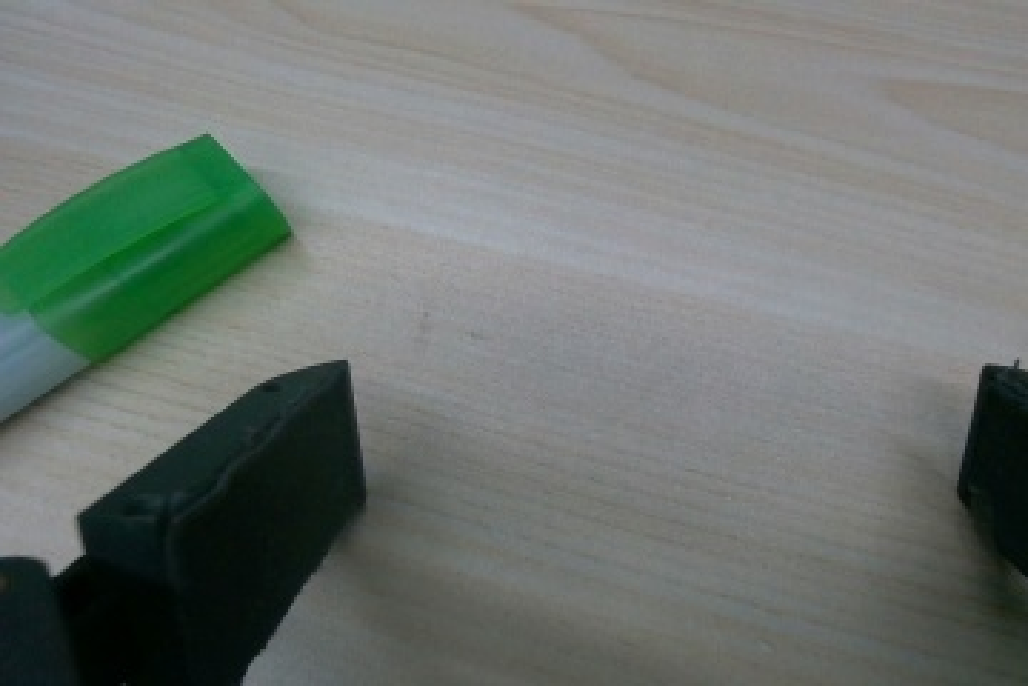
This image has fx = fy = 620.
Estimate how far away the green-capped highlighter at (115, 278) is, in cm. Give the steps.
Real size ~ 2.4 cm
Edges: (65, 204), (148, 328)
Apparent size = sqrt((148 - 65)**2 + (328 - 204)**2) = 149 px
Depth = focal length * real size / apparent size = 620 * 2.4 / 149 = 10.0 cm
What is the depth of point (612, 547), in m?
0.095
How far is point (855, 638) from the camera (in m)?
0.089
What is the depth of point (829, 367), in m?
0.108
